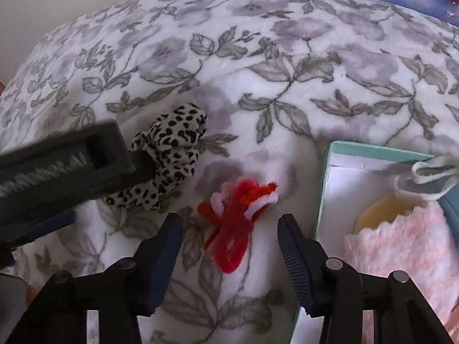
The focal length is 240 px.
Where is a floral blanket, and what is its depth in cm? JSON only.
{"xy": [288, 72], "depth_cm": 18.4}
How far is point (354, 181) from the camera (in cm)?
14.0
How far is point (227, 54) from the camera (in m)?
0.22
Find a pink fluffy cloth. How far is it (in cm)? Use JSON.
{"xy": [418, 245], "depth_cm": 8.0}
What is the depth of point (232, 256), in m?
0.13
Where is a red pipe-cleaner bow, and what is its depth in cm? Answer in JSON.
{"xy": [233, 210], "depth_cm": 13.1}
